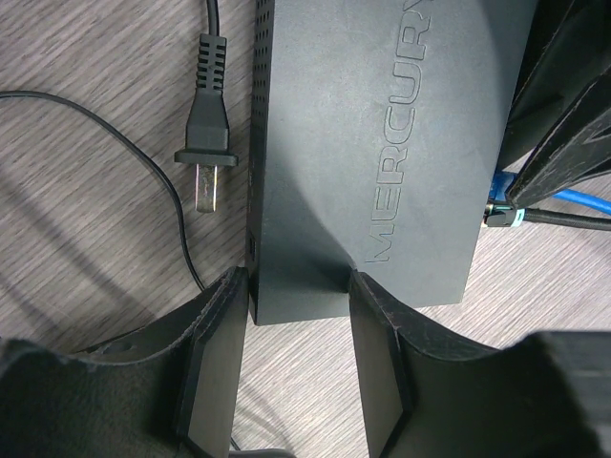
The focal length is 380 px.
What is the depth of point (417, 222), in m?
0.153
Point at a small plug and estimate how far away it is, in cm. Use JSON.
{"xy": [206, 145], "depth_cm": 12.1}
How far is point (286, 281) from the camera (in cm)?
14.2
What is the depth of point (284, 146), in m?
0.124
